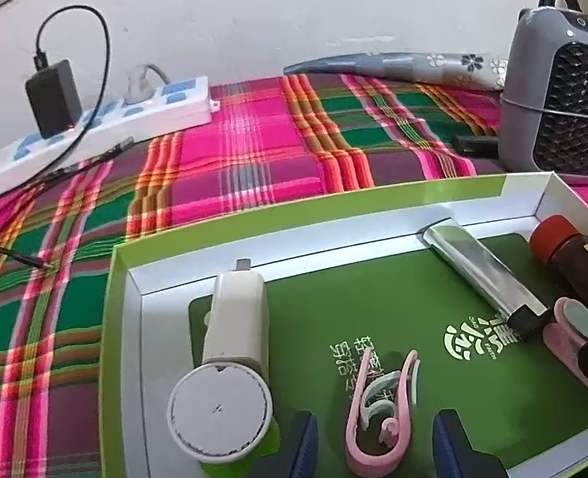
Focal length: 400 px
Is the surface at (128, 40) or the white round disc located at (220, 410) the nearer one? The white round disc located at (220, 410)
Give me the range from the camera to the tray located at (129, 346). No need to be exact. 16 centimetres
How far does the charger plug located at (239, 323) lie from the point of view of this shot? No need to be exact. 13 centimetres
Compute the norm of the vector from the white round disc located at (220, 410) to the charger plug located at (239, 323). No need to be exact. 3 centimetres
